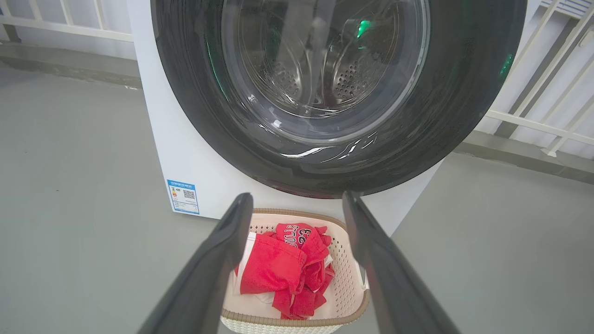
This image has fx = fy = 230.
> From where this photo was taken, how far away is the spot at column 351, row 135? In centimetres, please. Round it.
about 43 cm
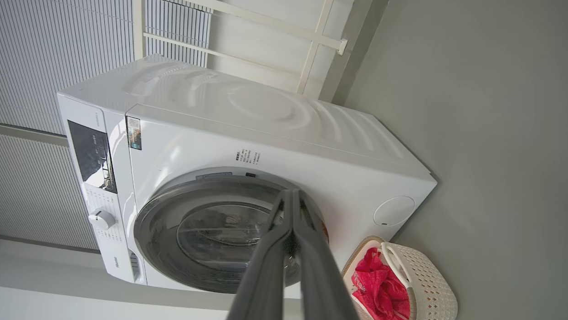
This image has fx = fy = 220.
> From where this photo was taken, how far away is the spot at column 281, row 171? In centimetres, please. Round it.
about 46 cm
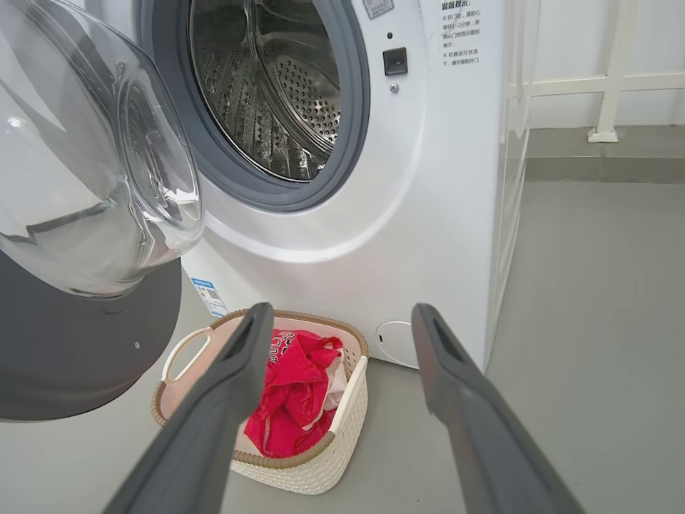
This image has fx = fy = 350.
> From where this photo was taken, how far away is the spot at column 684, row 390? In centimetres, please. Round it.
about 47 cm
